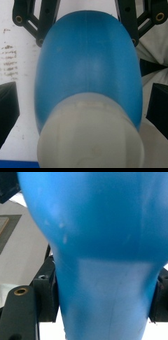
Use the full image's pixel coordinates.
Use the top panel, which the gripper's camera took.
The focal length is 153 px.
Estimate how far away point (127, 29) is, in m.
0.092
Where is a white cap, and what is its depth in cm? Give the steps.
Location: (91, 136)
Endpoints: (41, 130), (136, 130)
Span in the image = 136 - 41 = 95 px
True span: about 2.7 cm
Depth = focal length * true span / span in the image = 153 * 2.7 / 95 = 4.3 cm
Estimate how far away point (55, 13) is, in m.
0.093
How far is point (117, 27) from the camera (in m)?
0.065
